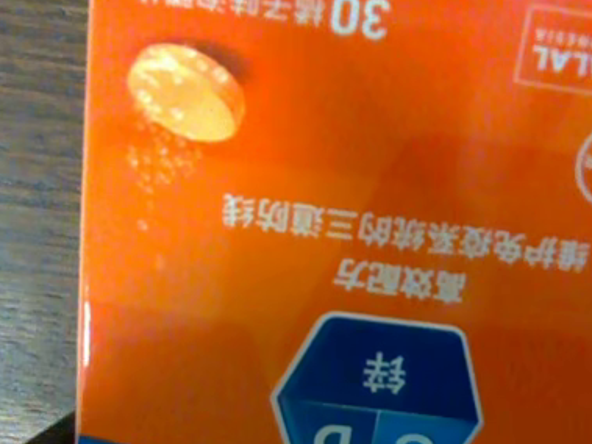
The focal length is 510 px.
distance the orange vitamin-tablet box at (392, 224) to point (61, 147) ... 6 centimeters
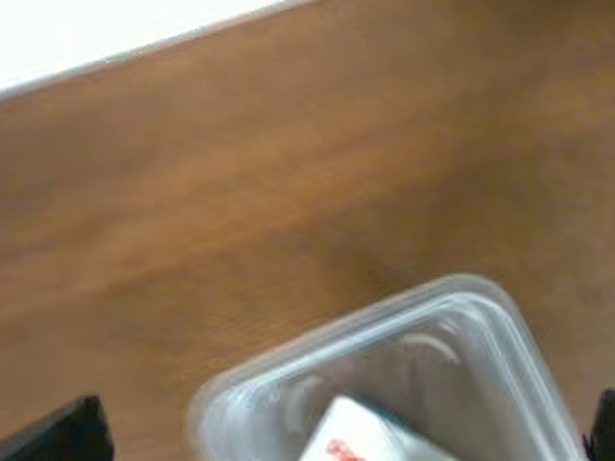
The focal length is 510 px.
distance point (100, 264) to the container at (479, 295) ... 23 centimeters
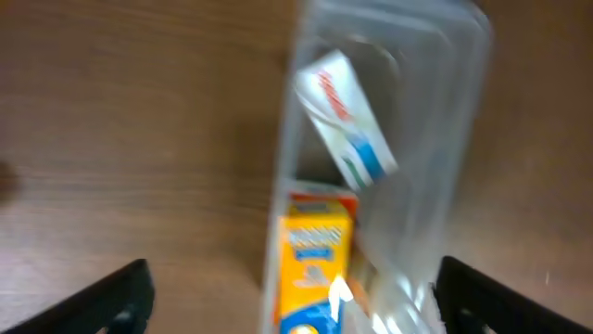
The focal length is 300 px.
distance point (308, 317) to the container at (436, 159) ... 22 centimeters
